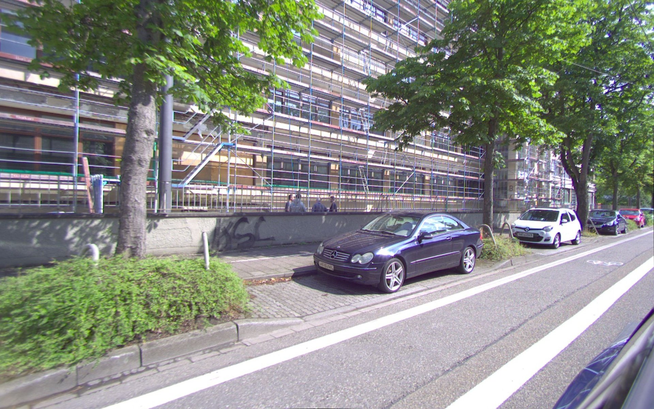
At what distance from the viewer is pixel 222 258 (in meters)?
7.93

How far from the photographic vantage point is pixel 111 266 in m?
6.86

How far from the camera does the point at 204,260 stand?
773cm

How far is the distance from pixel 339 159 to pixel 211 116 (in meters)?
15.3

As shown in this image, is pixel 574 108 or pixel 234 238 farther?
pixel 574 108

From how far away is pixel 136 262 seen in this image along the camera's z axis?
7.26 m

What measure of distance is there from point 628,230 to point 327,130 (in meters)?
19.6

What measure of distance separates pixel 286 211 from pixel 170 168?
31.1ft

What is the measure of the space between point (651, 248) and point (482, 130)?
27.0 ft

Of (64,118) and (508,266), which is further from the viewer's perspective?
(64,118)

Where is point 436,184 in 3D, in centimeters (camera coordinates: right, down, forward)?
(1050, -144, 3111)

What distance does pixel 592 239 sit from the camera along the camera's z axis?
15.4 meters

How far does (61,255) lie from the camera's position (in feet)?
12.3

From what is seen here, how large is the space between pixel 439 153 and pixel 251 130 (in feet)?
64.9

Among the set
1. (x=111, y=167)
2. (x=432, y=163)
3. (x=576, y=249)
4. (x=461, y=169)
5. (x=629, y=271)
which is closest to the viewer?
(x=629, y=271)

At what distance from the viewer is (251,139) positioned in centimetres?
1945

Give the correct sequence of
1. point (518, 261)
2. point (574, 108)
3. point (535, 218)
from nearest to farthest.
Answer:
point (518, 261), point (535, 218), point (574, 108)

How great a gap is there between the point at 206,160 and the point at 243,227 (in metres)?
9.92

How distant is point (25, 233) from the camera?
21.1 feet

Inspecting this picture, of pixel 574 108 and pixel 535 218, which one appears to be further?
pixel 574 108

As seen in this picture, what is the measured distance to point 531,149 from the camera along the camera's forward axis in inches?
1484

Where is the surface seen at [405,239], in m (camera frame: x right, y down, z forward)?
(1.58, 0.72, 6.49)

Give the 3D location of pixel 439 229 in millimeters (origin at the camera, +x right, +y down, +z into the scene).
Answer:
(2786, 667, 8088)
